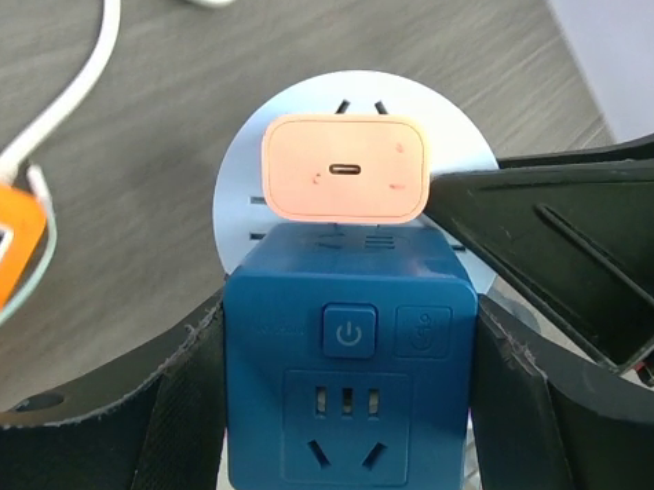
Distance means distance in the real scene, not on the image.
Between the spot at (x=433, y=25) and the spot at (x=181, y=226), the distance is 23.3 cm.
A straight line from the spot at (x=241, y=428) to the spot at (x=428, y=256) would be 6.3 cm long.
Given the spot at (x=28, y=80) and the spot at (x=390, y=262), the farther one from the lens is the spot at (x=28, y=80).
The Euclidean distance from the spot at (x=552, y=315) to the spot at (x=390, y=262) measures 6.5 cm.
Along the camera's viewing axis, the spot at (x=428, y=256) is 14.2 cm out.
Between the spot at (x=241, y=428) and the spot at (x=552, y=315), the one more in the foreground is the spot at (x=241, y=428).
